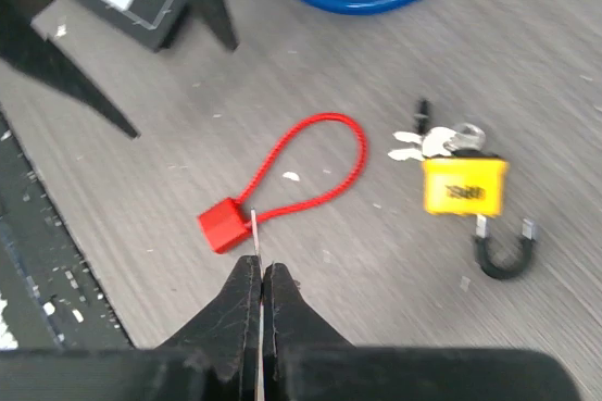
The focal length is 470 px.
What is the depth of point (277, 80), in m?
0.368
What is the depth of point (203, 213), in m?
0.360
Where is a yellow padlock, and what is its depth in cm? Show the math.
Location: (464, 179)
Edge pixels: (424, 186), (503, 186)
Size in the image = 503 - 424 = 79 px
Physical size ≈ 4.7 cm
Depth = focal length · physical size / size in the image = 470 · 4.7 / 79 = 28.0 cm
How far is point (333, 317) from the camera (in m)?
0.338
